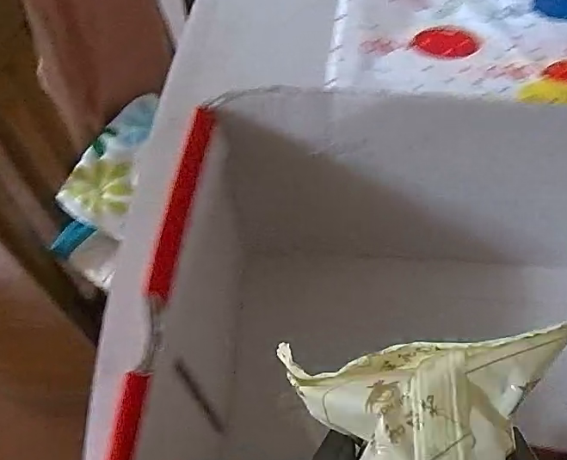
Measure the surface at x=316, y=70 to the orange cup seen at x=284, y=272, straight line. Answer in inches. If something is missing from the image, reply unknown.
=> unknown
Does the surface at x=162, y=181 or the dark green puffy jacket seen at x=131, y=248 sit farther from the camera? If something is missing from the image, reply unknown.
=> unknown
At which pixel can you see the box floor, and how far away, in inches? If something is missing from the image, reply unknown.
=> x=516, y=349, 4.8 in
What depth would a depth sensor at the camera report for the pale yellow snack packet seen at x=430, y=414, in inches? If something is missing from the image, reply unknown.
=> 4.6
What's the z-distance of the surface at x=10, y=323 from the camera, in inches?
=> 49.5
